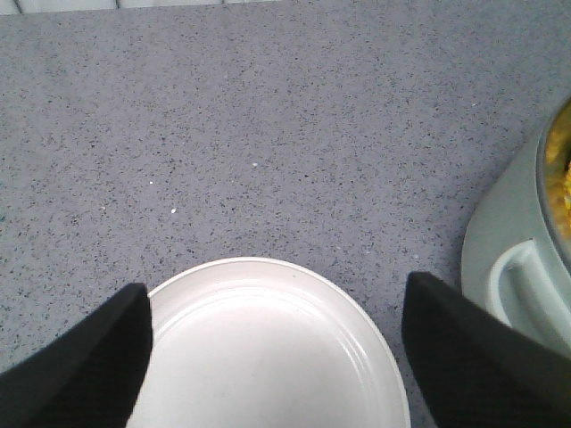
> Distance, please: fingertips to the empty white plate located at (268, 358). Use millimeters. Tell me briefly.
199 mm in a straight line.
